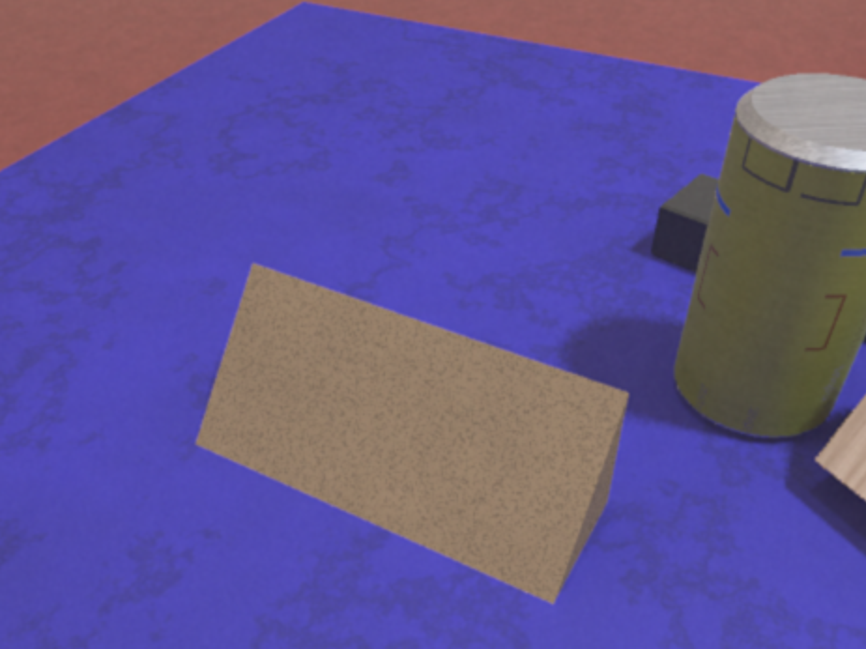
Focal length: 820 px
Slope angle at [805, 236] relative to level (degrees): 90
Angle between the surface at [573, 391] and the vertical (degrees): 42
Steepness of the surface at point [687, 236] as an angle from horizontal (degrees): 90
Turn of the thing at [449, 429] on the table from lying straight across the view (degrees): 30
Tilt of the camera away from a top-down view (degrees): 52
